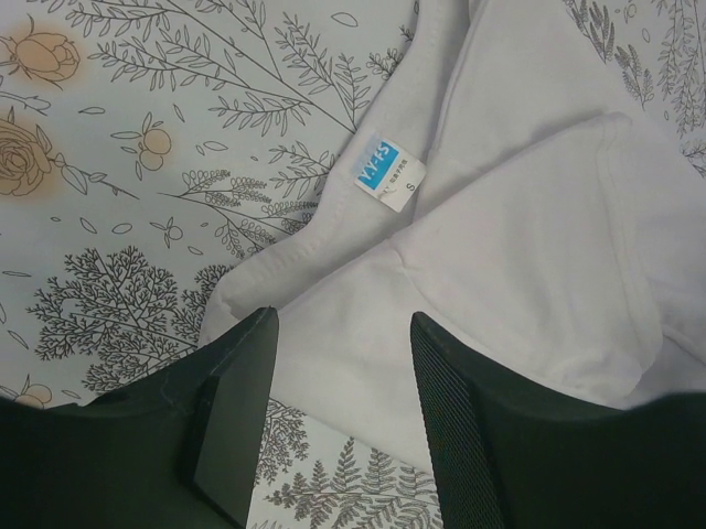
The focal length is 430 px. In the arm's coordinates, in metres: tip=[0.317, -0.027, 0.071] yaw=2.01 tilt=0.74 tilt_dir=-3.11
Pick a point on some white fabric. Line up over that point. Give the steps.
White fabric: at (349, 223)
Where the gripper would land: (303, 286)
Offset right in the image ≈ 0.022 m
Offset up in the image ≈ 0.028 m
Image right, in the arm's axes = (cos(yaw), sin(yaw)) = (cos(2.01), sin(2.01)) = (-0.425, 0.905)
Image up, in the arm's axes = (-sin(yaw), cos(yaw)) = (-0.905, -0.425)
Move = offset right · image right + offset up · image up = 0.022 · (-0.425, 0.905) + 0.028 · (-0.905, -0.425) = (-0.035, 0.008) m
New position = tip + move = (0.317, -0.027) + (-0.035, 0.008) = (0.282, -0.019) m
Length of the move = √((-0.035)² + 0.008²) = 0.036 m
Already lined up (within 0.02 m)? 0.036 ≥ 0.02, so no
